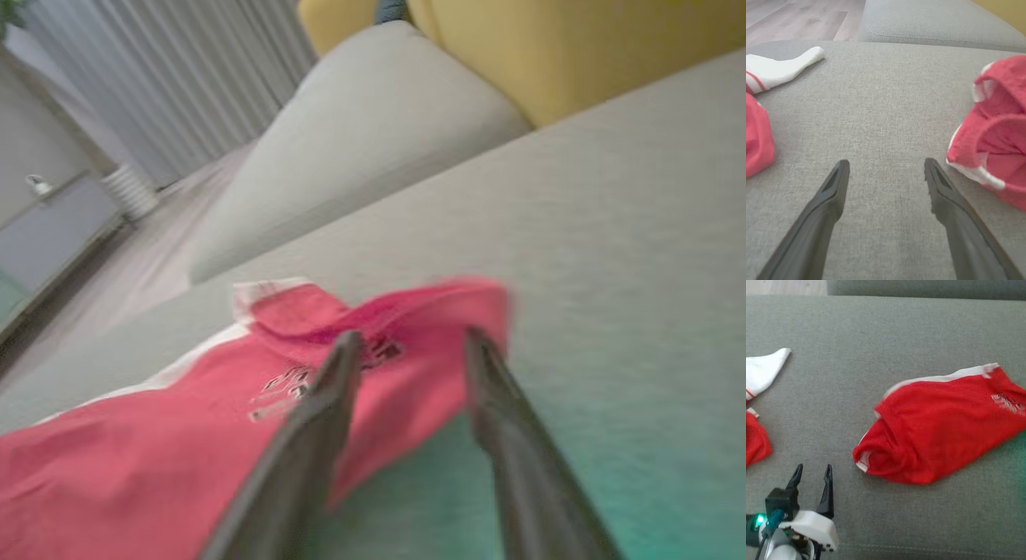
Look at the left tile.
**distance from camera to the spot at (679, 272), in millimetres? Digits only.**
135

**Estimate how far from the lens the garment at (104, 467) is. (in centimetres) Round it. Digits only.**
14

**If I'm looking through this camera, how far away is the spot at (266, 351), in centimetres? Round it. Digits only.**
19

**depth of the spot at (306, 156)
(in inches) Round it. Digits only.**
25

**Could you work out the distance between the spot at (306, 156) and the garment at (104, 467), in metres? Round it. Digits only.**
0.55

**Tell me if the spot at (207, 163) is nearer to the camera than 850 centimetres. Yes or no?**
Yes.

